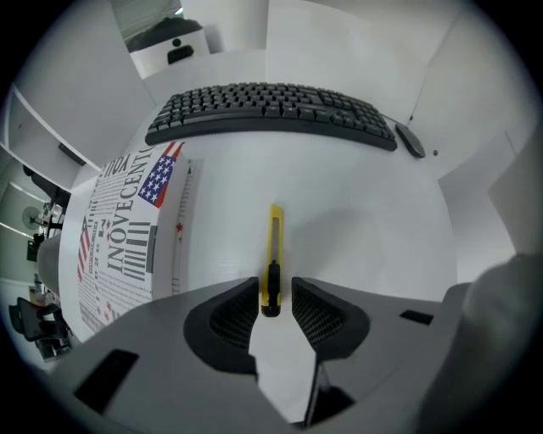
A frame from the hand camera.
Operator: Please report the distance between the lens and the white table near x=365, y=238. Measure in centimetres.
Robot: 12cm or so.
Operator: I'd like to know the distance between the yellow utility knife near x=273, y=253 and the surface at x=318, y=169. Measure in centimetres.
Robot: Just about 11cm.
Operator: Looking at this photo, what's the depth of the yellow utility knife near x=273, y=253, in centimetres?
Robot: Around 11cm.
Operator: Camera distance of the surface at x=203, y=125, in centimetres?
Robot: That's 14cm.
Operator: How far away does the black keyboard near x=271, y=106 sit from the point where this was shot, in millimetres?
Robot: The camera is 145mm from the black keyboard near x=271, y=106.
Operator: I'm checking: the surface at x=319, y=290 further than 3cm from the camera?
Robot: Yes.
